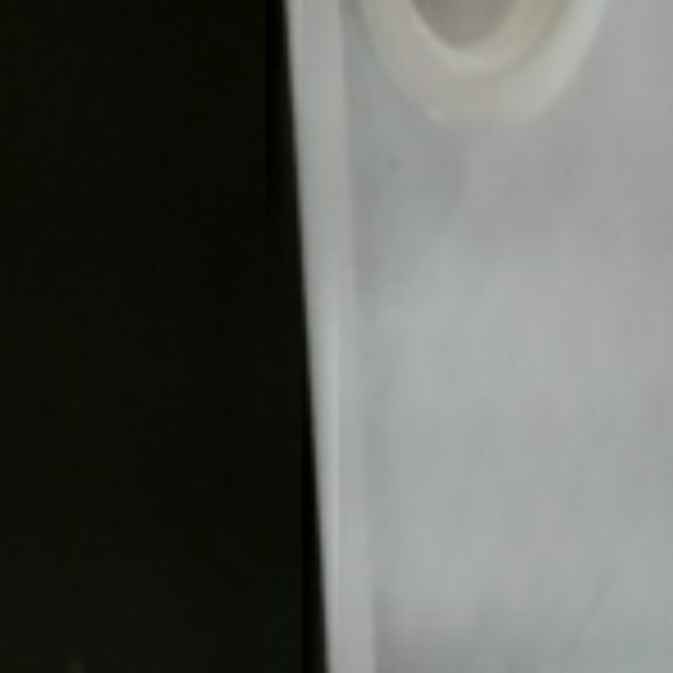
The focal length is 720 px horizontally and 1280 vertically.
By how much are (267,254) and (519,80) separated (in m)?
0.05

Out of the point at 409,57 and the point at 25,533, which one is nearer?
the point at 409,57

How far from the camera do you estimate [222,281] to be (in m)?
0.12

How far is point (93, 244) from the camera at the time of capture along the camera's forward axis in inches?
4.70

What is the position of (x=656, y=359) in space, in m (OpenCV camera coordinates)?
(0.056, 0.002, 0.125)

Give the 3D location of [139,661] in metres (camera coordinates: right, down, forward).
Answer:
(-0.035, 0.033, 0.130)

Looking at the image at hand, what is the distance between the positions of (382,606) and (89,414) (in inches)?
2.13

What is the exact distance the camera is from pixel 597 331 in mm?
124

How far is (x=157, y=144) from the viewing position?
117mm

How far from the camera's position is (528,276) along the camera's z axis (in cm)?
12.2

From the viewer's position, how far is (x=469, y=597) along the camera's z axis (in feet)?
0.43

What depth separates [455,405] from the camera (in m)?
0.12

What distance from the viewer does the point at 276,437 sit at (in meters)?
0.12

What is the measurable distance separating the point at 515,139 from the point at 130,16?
6.3 centimetres

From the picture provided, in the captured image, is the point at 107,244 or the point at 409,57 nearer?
the point at 409,57

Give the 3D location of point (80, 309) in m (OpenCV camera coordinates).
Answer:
(-0.042, -0.003, 0.121)

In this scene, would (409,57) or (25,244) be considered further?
(25,244)

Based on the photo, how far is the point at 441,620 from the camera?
0.13m

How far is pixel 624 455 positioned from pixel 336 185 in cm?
6.6

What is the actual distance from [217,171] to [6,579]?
0.180 feet
